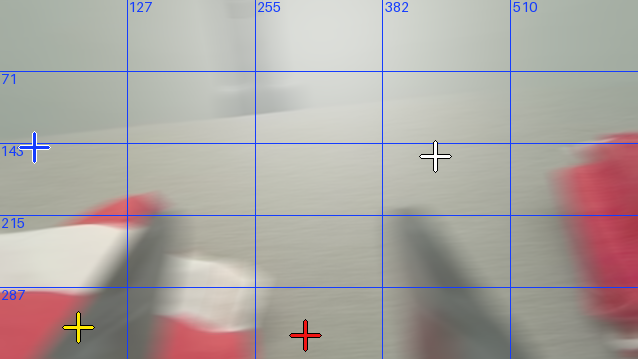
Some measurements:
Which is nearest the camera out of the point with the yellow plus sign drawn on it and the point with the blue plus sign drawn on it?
point with the yellow plus sign drawn on it
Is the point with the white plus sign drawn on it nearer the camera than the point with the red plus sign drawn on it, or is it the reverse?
point with the red plus sign drawn on it
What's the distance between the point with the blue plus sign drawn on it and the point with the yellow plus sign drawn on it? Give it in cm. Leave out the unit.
41
